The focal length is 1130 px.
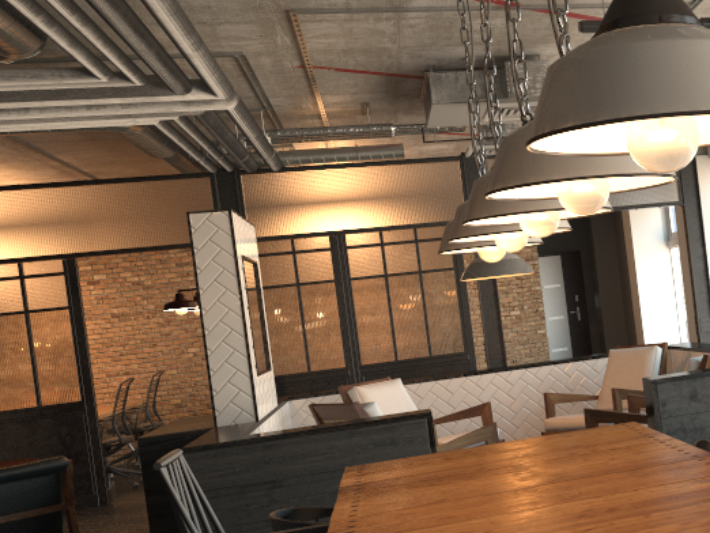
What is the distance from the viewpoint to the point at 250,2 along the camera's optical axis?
22.3 feet

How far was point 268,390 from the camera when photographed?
8465mm

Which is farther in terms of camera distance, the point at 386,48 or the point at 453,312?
the point at 453,312

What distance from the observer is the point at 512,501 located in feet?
11.0

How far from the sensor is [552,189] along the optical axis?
2359 mm

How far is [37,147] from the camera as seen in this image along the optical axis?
37.3 feet

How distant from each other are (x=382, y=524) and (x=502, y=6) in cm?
431

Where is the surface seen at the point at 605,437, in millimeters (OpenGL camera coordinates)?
(907, -666, -4450)

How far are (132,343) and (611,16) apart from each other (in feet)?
46.9

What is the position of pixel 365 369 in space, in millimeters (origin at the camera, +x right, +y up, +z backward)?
(92, -977, -11701)

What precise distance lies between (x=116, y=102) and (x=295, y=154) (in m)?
4.18

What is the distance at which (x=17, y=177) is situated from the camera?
13.2 m

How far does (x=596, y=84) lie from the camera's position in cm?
141

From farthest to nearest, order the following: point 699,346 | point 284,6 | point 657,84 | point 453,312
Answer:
point 453,312
point 699,346
point 284,6
point 657,84

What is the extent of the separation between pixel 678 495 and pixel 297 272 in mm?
8916

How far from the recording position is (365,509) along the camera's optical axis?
3674 mm

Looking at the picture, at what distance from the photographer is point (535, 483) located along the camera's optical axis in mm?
3593

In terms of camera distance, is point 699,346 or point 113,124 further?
point 699,346

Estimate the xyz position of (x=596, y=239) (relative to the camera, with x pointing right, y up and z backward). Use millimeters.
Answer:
(3319, 421, -17034)

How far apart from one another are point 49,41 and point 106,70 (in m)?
1.03

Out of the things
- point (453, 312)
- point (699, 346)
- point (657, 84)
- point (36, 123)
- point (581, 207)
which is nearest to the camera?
point (657, 84)

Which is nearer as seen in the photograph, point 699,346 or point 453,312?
point 699,346

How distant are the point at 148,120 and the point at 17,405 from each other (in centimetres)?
453
